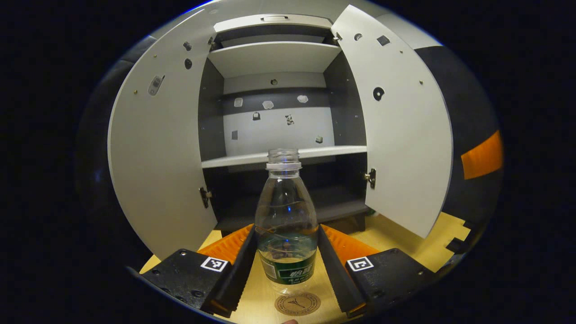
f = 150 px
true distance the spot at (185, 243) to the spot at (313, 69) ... 83 centimeters.
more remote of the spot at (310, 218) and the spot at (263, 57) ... The spot at (263, 57).
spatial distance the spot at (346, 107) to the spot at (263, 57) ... 39 centimeters.
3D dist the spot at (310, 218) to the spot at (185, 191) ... 25 centimeters.
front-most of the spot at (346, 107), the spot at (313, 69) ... The spot at (346, 107).
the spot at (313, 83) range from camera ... 57 centimeters.
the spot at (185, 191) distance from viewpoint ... 23 centimeters.
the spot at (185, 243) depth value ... 17 centimeters.
